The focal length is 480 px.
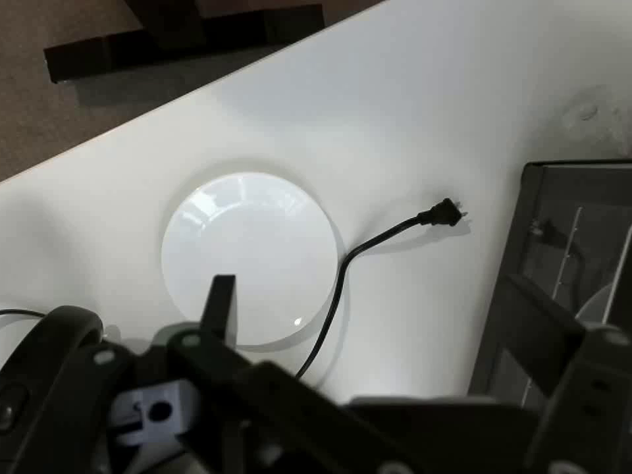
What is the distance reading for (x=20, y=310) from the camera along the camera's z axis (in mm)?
451

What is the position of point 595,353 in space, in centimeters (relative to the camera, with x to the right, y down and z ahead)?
(6.2, 2.6, 11.3)

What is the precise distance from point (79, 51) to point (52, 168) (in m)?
0.865

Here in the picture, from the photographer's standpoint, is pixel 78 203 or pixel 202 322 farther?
pixel 78 203

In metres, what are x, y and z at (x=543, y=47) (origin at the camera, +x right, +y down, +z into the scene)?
(0.218, -0.183, 0.487)

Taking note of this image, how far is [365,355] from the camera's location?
50.6 cm

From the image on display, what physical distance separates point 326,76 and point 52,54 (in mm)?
983

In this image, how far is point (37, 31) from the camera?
116.6 centimetres

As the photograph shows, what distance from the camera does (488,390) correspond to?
48.6 cm

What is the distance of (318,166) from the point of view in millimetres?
475

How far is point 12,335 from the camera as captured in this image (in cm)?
45.8

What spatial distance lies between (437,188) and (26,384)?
0.392 metres

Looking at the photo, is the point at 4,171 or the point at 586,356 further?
the point at 4,171

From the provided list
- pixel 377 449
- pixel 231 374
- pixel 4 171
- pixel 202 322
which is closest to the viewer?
pixel 377 449

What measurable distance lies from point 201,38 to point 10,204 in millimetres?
779

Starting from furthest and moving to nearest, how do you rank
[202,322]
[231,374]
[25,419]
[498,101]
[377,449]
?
[498,101] → [25,419] → [202,322] → [231,374] → [377,449]

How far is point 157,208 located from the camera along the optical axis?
460 millimetres

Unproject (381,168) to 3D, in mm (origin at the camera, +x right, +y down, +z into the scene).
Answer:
(64, -67, 483)

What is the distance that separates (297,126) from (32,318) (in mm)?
323

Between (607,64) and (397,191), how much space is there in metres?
0.237

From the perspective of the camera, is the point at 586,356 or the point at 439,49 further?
the point at 439,49

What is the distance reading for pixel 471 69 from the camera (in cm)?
48.1

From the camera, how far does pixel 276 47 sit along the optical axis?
119.7 centimetres
